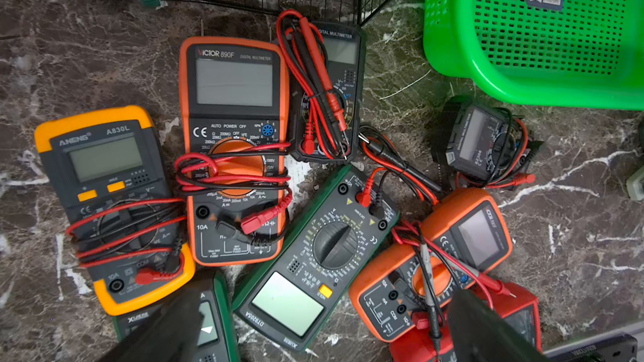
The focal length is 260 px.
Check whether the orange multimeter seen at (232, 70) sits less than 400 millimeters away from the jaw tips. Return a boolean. True
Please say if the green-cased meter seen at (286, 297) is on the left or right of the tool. Left
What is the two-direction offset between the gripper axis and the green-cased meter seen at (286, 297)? 34 millimeters to the left, then 135 millimeters down
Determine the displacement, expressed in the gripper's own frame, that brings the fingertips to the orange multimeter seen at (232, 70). 70 millimeters to the left, then 51 millimeters up, then 144 millimeters forward
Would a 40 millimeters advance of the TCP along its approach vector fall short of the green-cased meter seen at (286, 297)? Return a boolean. True
